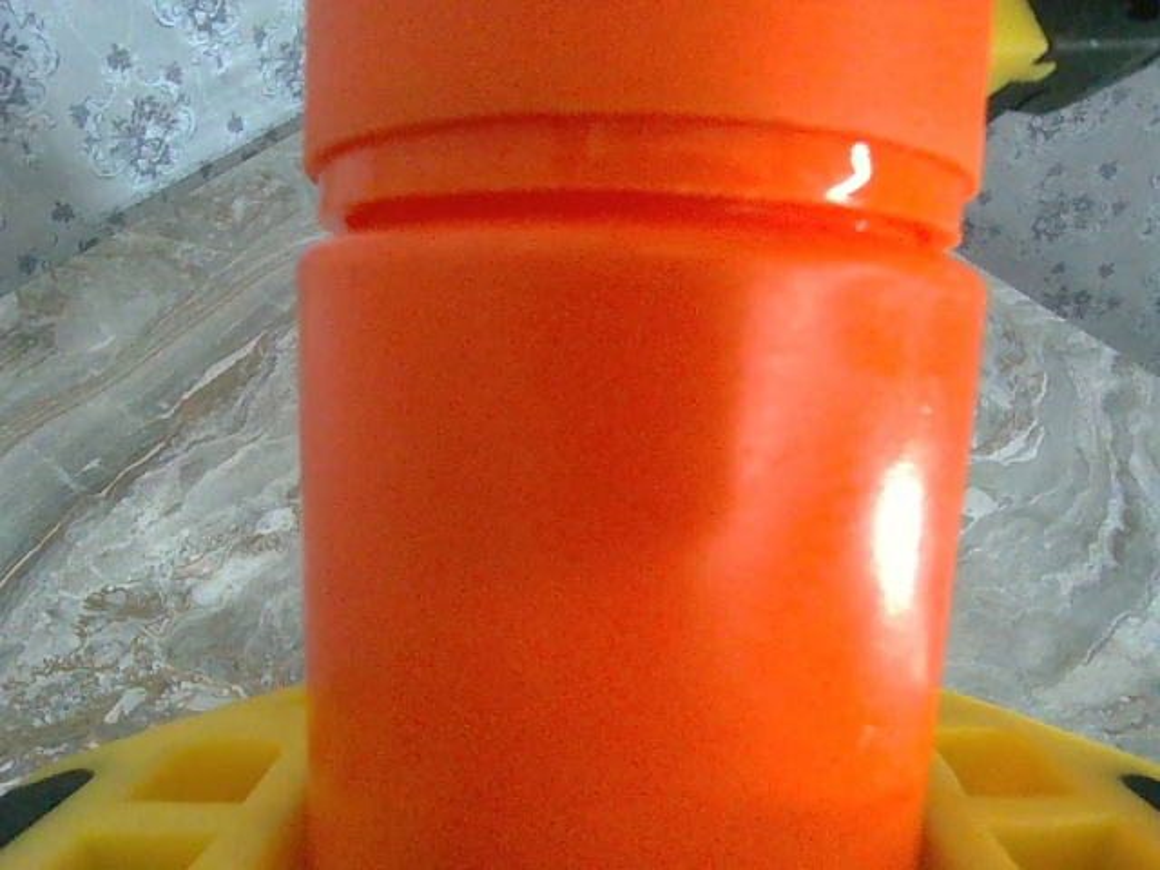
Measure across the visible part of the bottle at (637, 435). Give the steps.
True span ≈ 5.4 cm
Edges: (301, 435), (970, 435)
Span in pixels = 970 - 301 = 669 px
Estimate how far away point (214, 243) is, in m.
0.411
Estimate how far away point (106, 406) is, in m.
0.346
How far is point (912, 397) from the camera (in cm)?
5.1
